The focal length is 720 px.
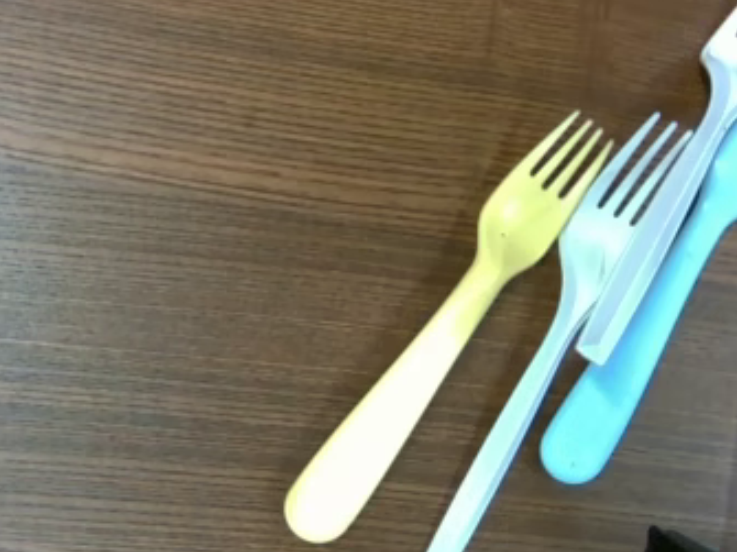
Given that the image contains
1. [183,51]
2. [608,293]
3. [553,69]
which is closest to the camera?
[608,293]

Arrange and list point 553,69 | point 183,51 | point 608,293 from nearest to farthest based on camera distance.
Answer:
point 608,293 < point 183,51 < point 553,69

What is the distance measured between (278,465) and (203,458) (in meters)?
0.024

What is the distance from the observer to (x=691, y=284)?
24.9 cm

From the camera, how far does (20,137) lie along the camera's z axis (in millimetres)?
221

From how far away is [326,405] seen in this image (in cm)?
22.8

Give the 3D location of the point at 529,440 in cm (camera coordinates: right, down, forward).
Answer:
(5.2, 5.4, 23.7)

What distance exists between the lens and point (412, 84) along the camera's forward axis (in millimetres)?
244

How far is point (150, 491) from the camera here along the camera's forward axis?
0.216 meters

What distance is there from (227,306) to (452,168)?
0.087m

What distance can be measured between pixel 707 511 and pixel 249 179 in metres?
0.187

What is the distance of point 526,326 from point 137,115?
0.145 m

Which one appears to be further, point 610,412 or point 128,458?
point 610,412

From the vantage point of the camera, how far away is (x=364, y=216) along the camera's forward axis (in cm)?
23.6

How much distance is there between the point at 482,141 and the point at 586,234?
4.6 cm

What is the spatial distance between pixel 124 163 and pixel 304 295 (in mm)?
72

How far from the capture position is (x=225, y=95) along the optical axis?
0.765 feet

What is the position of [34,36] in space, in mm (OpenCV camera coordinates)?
(-109, -78, 225)

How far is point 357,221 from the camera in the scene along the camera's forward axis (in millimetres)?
236

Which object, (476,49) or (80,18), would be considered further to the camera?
(476,49)

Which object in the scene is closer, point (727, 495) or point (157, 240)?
point (157, 240)

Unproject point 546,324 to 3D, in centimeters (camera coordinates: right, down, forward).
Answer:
(5.8, 1.6, 24.3)

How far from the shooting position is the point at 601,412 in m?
0.236
